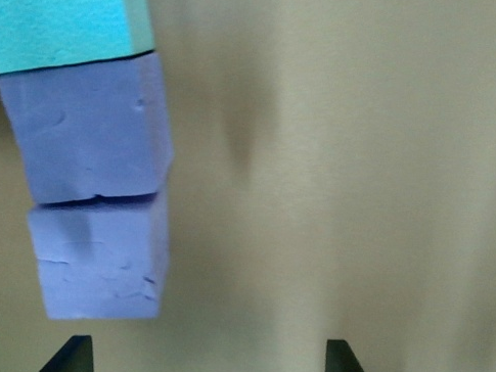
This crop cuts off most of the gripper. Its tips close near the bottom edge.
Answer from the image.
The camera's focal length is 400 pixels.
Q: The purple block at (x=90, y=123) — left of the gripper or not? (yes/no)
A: yes
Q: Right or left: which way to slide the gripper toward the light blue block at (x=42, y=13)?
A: left
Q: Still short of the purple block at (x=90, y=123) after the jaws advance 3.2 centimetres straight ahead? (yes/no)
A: no
